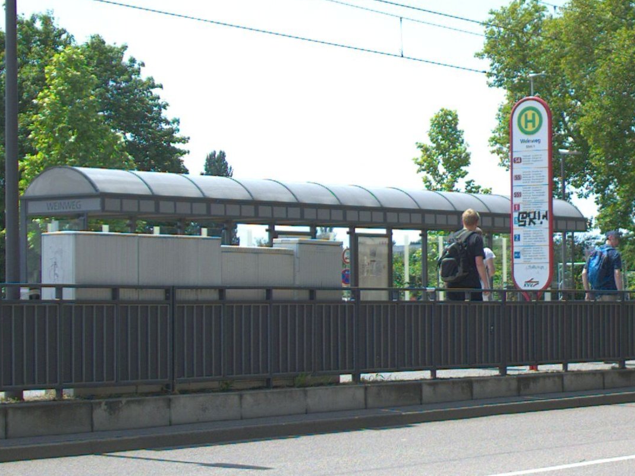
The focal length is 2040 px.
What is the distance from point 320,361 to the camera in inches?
766

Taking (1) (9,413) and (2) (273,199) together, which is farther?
(2) (273,199)

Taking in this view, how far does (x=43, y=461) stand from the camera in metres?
15.6

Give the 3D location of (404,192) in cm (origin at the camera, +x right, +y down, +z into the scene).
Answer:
(173, -90, 4066)

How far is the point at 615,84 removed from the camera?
76.3 m

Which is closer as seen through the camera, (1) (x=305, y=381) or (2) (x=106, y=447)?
(2) (x=106, y=447)

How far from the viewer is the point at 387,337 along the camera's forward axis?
67.3 feet

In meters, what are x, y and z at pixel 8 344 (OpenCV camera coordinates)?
(-2.45, 0.85, 16.24)

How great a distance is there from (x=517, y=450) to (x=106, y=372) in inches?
138

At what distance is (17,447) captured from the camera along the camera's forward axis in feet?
50.9

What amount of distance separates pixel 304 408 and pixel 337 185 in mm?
20234

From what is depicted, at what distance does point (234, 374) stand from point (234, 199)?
17.7 meters

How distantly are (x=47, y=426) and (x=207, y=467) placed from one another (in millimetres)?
1698

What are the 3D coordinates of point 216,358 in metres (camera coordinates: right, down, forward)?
(-0.91, 1.07, 18.29)

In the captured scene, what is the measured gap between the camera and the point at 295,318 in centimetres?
1920

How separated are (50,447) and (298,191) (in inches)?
875

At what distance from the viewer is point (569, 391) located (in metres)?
22.9

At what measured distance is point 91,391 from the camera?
17.1 metres

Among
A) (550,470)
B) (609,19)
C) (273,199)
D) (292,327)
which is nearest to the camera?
(550,470)

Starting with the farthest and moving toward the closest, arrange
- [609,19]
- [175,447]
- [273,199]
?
[609,19] > [273,199] > [175,447]

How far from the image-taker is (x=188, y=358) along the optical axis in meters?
17.9

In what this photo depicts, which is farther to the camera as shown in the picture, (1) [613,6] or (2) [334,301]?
(1) [613,6]

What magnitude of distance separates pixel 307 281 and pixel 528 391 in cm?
392
